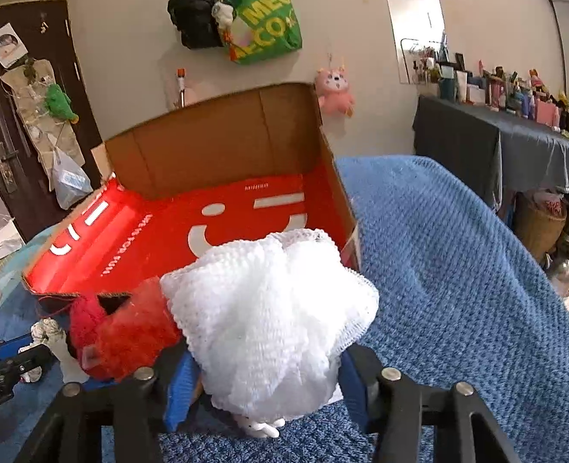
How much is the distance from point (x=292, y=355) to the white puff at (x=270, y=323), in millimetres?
about 14 mm
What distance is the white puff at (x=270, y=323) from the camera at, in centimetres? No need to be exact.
about 9 cm
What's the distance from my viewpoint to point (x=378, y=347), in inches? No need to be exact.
about 6 in
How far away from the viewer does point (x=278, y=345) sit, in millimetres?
about 84 mm
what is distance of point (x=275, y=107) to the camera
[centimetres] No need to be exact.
about 34 cm
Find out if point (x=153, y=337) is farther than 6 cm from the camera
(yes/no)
yes
